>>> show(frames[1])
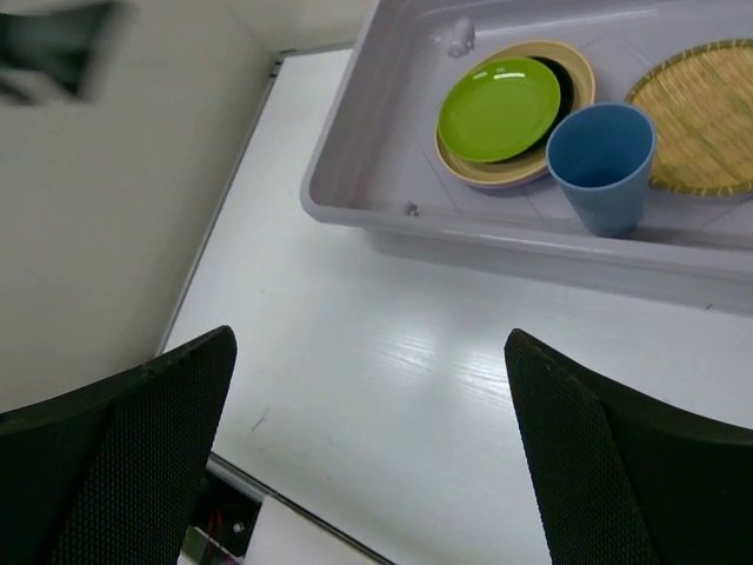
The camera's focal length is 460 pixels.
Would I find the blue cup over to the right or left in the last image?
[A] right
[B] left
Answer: A
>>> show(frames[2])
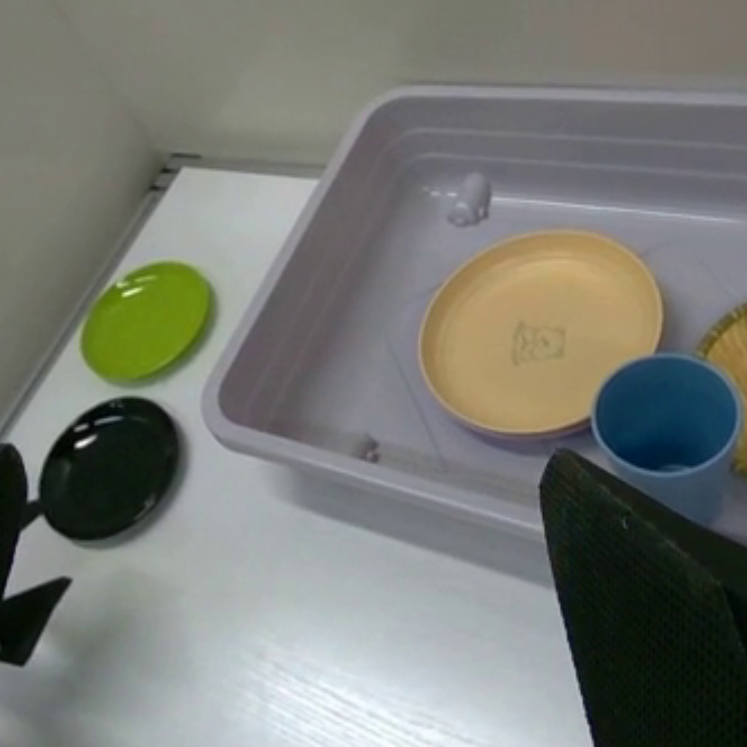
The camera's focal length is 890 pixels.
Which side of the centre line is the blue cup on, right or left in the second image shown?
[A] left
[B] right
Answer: B
